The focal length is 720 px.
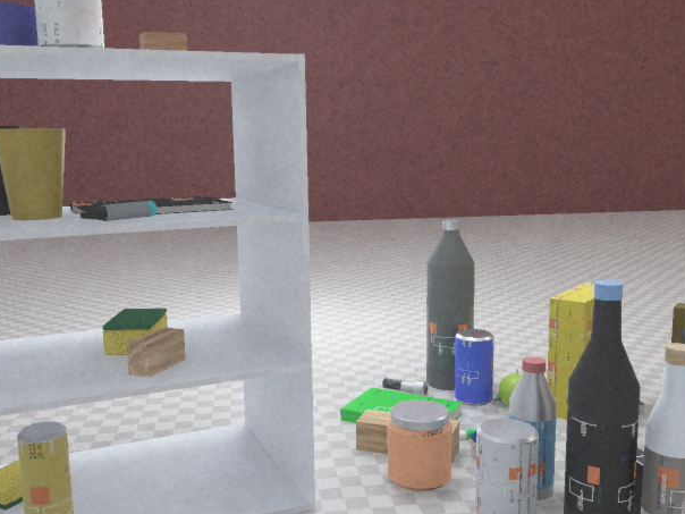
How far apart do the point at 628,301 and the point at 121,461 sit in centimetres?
150.4

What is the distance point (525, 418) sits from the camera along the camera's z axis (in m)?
0.915

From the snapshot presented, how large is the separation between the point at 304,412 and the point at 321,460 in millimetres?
183

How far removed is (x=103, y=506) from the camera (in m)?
0.912

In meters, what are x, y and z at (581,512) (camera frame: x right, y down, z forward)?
(0.269, 0.288, 0.814)

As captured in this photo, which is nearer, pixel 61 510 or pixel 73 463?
pixel 61 510

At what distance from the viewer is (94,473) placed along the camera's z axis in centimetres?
100.3

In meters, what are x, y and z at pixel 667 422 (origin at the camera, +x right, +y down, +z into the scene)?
(0.354, 0.181, 0.789)

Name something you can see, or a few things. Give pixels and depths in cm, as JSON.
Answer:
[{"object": "sponge", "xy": [130, 328], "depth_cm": 92.5}, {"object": "bottle", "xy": [673, 451], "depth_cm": 78.5}, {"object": "can", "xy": [506, 471], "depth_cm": 85.3}]

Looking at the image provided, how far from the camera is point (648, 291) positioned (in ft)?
7.074

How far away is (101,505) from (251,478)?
19.5cm

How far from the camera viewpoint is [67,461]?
82.7cm

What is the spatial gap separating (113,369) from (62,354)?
0.109 m

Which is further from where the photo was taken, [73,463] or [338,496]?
[73,463]

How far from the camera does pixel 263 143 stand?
0.968 meters

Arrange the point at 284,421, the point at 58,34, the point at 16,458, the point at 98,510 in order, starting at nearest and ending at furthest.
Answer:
1. the point at 58,34
2. the point at 98,510
3. the point at 284,421
4. the point at 16,458

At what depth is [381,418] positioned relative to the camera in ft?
3.579

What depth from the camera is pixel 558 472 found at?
3.295 feet
